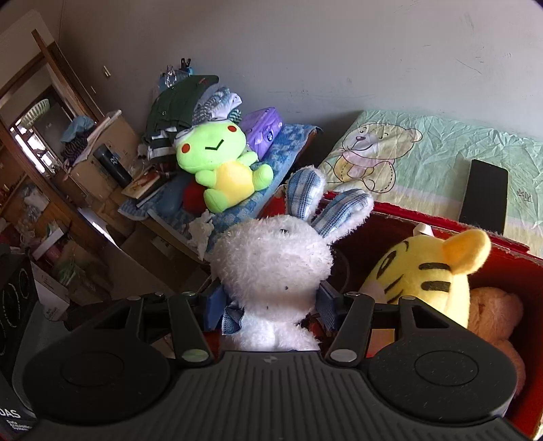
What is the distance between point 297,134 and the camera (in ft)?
1.909

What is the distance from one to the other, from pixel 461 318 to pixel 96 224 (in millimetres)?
2919

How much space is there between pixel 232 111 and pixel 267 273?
0.695 metres

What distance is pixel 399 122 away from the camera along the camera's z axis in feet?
1.494

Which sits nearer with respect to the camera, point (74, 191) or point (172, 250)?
point (172, 250)

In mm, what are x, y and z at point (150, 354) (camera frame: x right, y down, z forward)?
(-31, 34, 52)

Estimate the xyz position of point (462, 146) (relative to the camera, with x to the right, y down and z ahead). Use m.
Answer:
(0.350, -0.135, 0.353)

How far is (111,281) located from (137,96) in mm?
1381

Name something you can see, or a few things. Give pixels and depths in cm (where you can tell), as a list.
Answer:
- red box [400, 221]: 18.0 cm
- yellow tiger plush [431, 271]
- green frog plush [222, 163]: 45.4 cm
- white rabbit plush [272, 268]: 11.6 cm

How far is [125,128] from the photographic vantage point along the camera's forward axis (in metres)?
0.952

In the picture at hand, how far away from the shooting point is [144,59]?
86.1cm

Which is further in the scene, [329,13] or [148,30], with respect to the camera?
[148,30]

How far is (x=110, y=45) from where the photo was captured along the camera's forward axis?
89.2cm

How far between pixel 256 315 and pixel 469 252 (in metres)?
0.116

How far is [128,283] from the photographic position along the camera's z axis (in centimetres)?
158.1

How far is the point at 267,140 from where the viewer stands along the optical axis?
22.77 inches

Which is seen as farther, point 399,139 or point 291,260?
point 399,139

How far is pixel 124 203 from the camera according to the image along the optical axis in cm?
75.6
